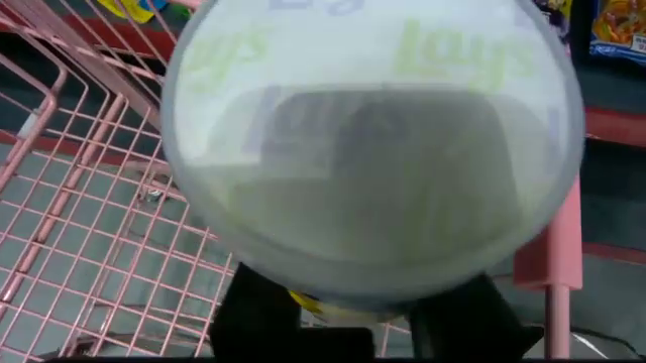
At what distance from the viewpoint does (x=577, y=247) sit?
0.134 m

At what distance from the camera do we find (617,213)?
2.547 ft

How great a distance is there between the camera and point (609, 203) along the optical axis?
2.553 feet

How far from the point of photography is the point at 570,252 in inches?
5.17

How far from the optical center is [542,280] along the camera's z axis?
0.132 m

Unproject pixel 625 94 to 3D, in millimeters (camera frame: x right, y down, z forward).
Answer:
(368, -110, 404)

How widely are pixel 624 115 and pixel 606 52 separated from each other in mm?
79

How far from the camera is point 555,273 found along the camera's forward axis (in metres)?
0.129

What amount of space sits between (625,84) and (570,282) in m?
0.424

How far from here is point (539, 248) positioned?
5.46 inches

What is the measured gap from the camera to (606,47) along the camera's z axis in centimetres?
39.8

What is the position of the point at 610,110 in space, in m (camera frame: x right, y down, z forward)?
(0.345, -0.089, 0.398)

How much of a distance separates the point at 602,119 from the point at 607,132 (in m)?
0.025

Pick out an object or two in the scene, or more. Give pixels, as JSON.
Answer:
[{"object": "pink cart", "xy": [91, 232]}, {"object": "pale lid", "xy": [373, 151]}]

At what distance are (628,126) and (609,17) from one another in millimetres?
138
